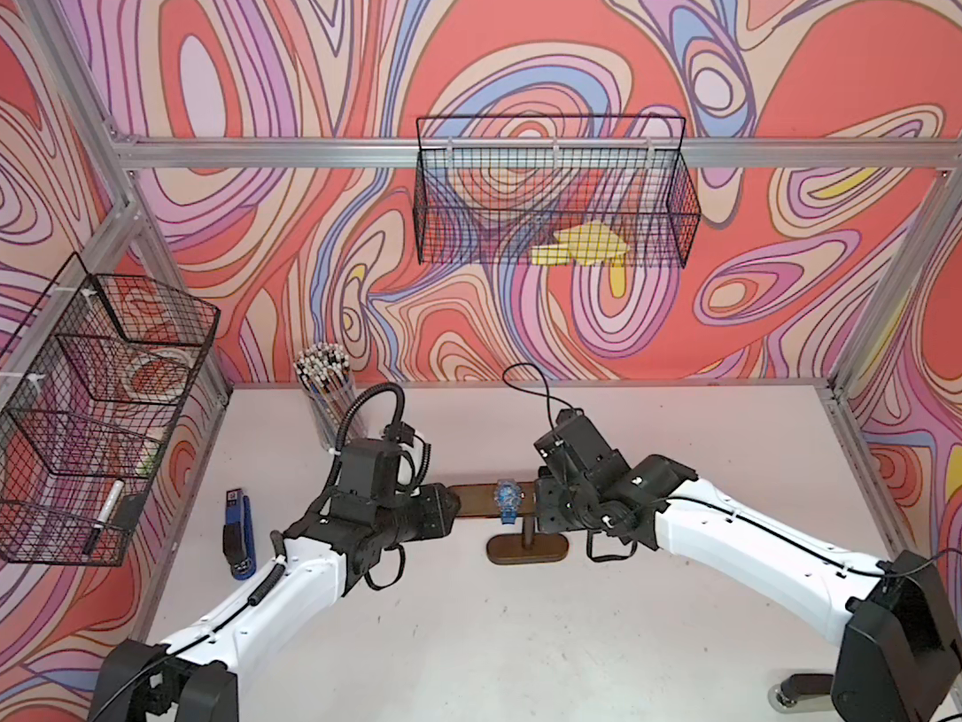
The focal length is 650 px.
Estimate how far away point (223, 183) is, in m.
0.96
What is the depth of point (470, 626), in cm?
93.2
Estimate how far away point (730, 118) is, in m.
0.91
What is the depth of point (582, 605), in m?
0.95
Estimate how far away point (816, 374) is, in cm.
126.6
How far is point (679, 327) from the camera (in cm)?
116.9
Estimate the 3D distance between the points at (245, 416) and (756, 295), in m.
0.95
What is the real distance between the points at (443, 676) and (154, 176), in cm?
83.0
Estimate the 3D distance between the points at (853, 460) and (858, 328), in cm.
24.6
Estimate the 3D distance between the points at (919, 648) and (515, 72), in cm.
80.5
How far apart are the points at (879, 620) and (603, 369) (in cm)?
83.8
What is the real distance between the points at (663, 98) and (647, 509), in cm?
61.7
